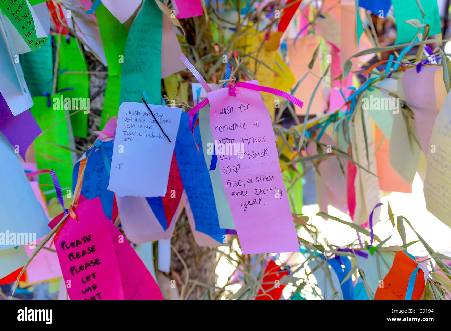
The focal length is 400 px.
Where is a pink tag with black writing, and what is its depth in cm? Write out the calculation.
Pixel: (89, 255)
Edge pixels: (81, 202), (95, 299)
Size in the image = sqrt((95 - 81)**2 + (299 - 202)**2) = 98 px
Actual size ~ 11.3 cm
Distance = focal length * actual size / size in the image = 400 * 11.3 / 98 = 46.1 cm
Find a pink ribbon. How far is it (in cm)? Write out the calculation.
Pixel: (247, 87)
Edge pixels: (188, 112), (301, 101)
Size in the image = sqrt((301 - 188)**2 + (112 - 101)**2) = 114 px
Actual size ~ 12.4 cm
Distance = focal length * actual size / size in the image = 400 * 12.4 / 114 = 43.5 cm
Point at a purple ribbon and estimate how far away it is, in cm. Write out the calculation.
Pixel: (371, 222)
Edge pixels: (370, 244), (379, 202)
Size in the image = sqrt((379 - 370)**2 + (244 - 202)**2) = 43 px
Actual size ~ 5.7 cm
Distance = focal length * actual size / size in the image = 400 * 5.7 / 43 = 53.0 cm
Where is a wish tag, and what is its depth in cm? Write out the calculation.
Pixel: (252, 171)
Edge pixels: (230, 89), (272, 251)
Size in the image = sqrt((272 - 230)**2 + (251 - 89)**2) = 167 px
Actual size ~ 18.4 cm
Distance = focal length * actual size / size in the image = 400 * 18.4 / 167 = 44.1 cm
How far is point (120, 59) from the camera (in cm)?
57.8
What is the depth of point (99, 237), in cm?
46.8
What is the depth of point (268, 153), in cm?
43.9
